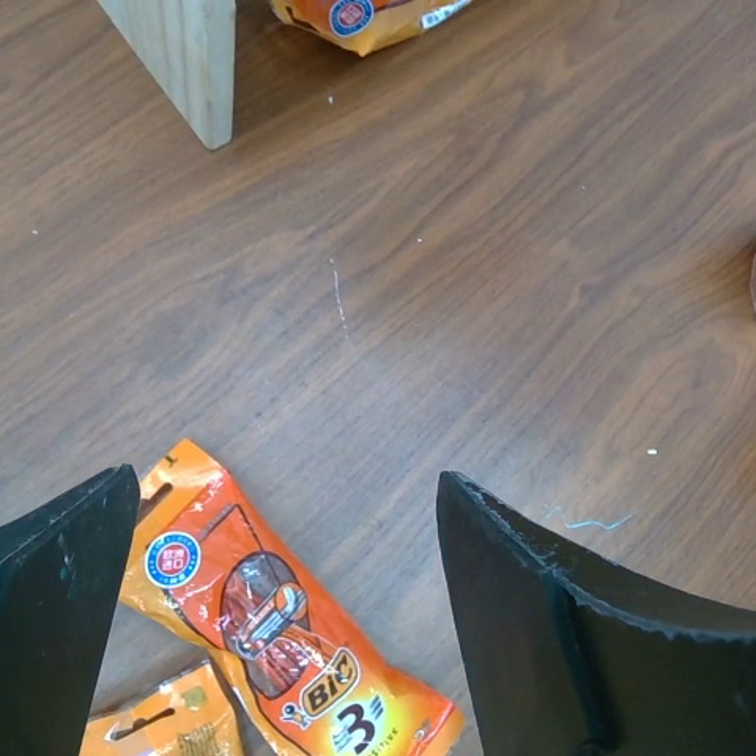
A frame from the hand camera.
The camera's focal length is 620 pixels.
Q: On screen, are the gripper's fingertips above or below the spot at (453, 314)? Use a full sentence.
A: In the photo, the gripper's fingertips are below the spot at (453, 314).
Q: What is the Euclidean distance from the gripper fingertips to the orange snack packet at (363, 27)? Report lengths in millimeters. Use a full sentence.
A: The separation between the fingertips and the orange snack packet at (363, 27) measures 286 millimeters.
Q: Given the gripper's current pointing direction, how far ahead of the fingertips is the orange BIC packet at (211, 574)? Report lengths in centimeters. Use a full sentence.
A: Projected onto the approach axis, the distance from the fingertips to the orange BIC packet at (211, 574) comes to 3.6 centimeters.
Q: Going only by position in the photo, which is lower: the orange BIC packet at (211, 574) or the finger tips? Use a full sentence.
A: The orange BIC packet at (211, 574) is lower in the photo.
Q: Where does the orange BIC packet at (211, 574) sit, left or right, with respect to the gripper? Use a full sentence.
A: With the gripper as reference, the orange BIC packet at (211, 574) sits to the left.
